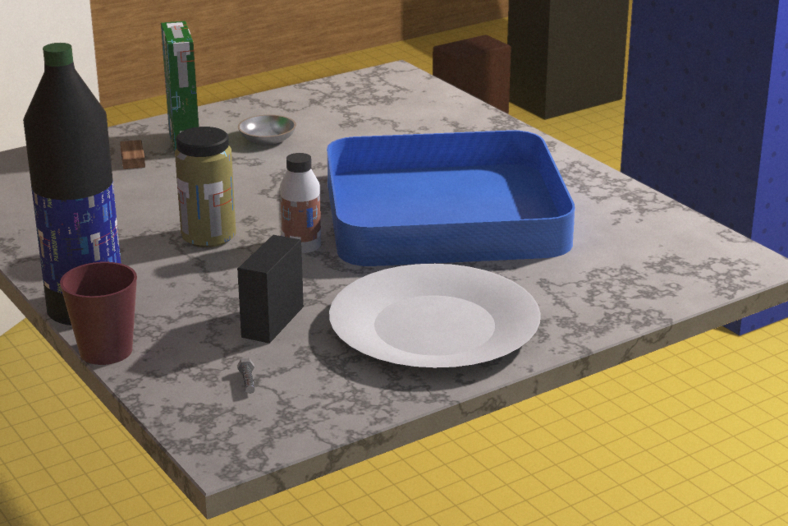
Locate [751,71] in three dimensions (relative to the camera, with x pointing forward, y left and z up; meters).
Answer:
(2.950, -0.696, 0.372)

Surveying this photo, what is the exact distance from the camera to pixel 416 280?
176.2cm

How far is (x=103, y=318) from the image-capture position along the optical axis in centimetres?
158.6

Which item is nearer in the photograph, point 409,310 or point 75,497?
point 409,310

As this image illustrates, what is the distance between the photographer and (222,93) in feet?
14.57

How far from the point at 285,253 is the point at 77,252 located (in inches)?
8.90

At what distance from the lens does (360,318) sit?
5.541 ft

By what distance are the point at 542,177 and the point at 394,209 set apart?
22.3cm

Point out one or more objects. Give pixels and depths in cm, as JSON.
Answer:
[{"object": "cup", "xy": [103, 314], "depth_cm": 158.3}]

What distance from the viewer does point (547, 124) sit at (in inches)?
166.16

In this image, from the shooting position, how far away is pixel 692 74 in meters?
3.09

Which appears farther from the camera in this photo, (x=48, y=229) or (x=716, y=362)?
(x=716, y=362)

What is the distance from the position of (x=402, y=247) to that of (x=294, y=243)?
179mm

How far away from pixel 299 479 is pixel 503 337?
1.002ft

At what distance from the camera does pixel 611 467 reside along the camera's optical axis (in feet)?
9.07

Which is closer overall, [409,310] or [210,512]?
[210,512]

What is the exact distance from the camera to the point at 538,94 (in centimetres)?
423.8

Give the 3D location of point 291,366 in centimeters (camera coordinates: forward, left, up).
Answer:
(161.5, 10.9, -11.1)
